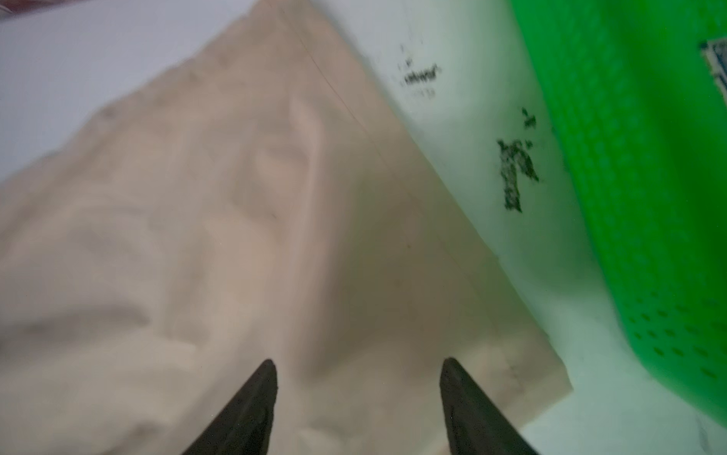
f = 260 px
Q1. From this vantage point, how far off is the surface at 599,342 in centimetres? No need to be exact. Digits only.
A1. 15

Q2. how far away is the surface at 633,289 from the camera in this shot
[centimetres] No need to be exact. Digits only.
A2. 13

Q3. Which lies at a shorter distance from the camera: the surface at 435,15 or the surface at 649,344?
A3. surface at 649,344

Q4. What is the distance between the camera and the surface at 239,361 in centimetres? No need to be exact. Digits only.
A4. 17

